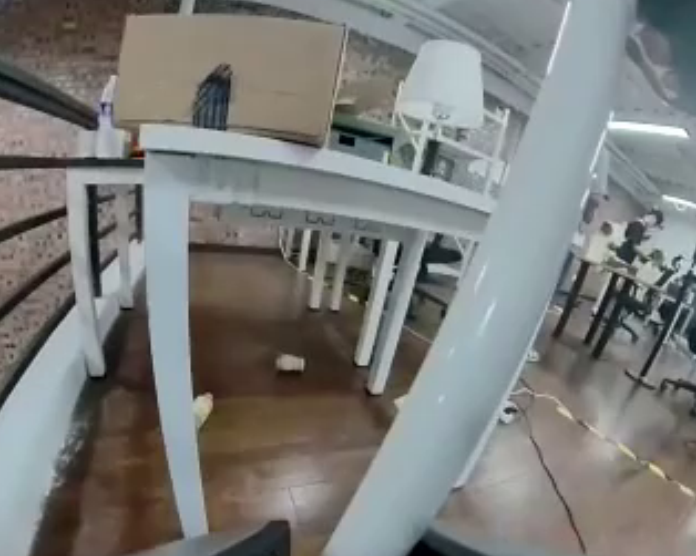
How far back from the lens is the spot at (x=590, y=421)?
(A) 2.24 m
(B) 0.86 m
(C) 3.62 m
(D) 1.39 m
(D) 1.39 m

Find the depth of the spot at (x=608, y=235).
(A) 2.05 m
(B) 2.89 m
(B) 2.89 m

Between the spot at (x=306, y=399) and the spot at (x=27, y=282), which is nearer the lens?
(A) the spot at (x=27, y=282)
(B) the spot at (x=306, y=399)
(A) the spot at (x=27, y=282)

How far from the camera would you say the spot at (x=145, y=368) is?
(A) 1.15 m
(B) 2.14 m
(A) 1.15 m

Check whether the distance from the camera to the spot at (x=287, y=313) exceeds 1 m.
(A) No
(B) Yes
(B) Yes

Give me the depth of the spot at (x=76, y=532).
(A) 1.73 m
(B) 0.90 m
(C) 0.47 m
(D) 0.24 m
(C) 0.47 m

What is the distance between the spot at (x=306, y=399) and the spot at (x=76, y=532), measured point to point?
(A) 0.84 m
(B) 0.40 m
(A) 0.84 m

